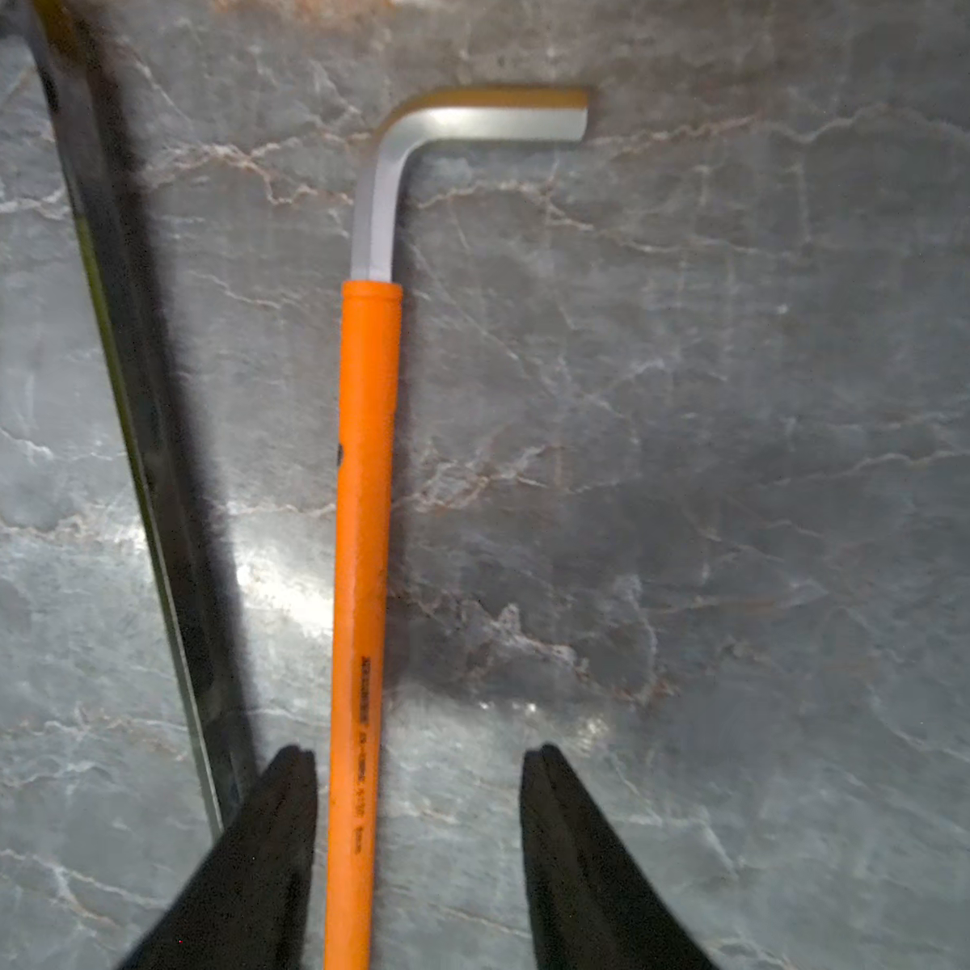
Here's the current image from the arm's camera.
What is the full left/right, up/down, forward/back move of the jaws toward the orange-sleeved hex key seen at 460,112 in meters? Leave out the unit. Positive means right and down and forward.
(0.008, -0.098, 0.049)
